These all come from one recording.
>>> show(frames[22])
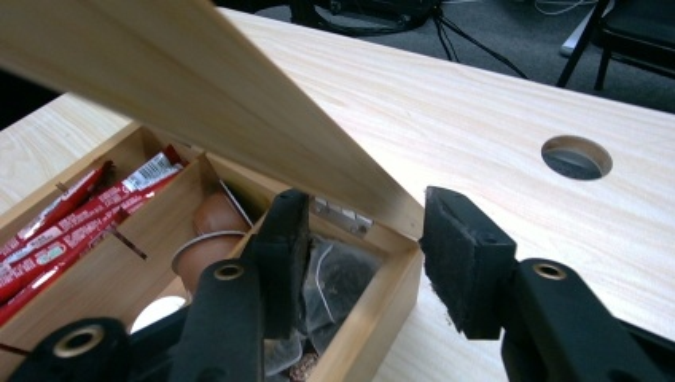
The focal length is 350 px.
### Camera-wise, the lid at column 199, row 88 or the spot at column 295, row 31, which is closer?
The lid at column 199, row 88

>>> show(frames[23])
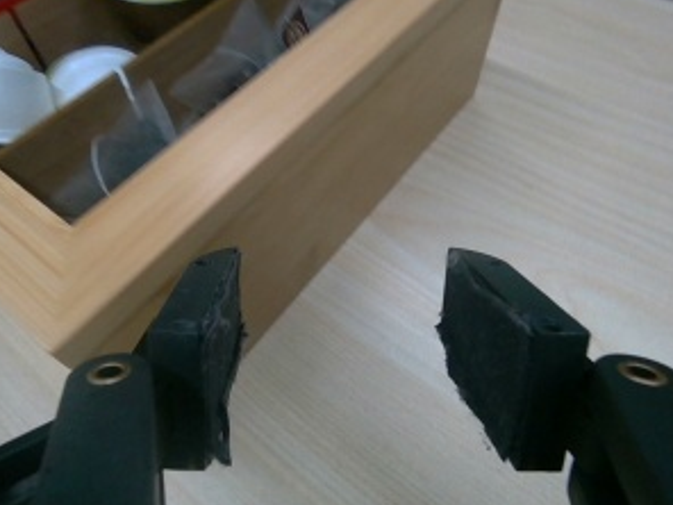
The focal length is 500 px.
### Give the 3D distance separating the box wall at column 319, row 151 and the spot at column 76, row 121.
3.4 inches

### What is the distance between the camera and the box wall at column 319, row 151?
6.1 inches

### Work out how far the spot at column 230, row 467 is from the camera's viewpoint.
6.6 inches

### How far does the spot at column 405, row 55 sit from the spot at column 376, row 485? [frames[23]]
5.8 inches

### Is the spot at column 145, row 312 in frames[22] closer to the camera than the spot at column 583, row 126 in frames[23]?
Yes

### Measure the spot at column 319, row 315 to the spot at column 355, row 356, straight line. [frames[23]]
0.9 inches

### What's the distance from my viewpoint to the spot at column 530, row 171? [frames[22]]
10.8 inches

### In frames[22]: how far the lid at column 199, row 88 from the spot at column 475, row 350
8.3 inches

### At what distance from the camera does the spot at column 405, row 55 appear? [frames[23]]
6.8 inches

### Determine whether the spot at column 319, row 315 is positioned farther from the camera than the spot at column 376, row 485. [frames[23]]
Yes

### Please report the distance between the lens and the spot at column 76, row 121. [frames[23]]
6.4 inches

